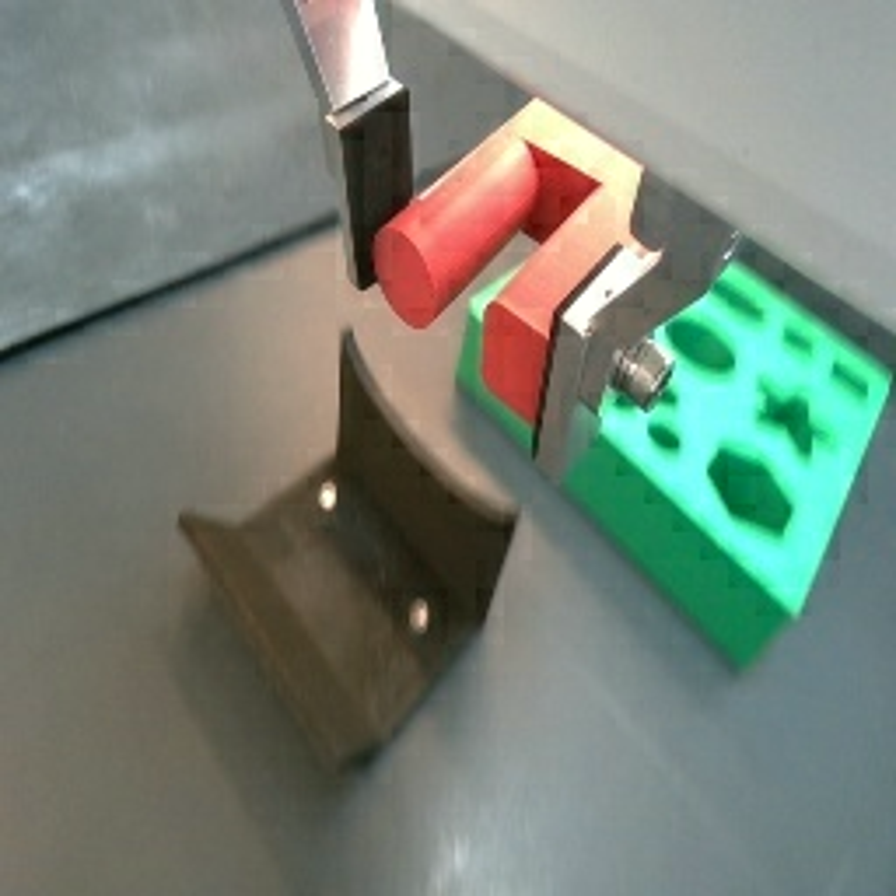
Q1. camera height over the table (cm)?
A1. About 26.0 cm.

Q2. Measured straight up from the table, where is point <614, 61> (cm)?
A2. About 23.8 cm.

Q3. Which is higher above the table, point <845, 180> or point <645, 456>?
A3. Point <845, 180>.

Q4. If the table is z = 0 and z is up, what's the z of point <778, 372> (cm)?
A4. About 4.9 cm.

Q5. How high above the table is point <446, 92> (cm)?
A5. About 4.1 cm.

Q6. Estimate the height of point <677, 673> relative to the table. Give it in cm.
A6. About 0.0 cm.

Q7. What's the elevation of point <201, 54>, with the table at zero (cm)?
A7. About 8.5 cm.

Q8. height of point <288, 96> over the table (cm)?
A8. About 6.1 cm.

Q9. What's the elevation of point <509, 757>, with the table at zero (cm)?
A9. About 0.0 cm.

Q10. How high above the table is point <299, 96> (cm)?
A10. About 6.0 cm.

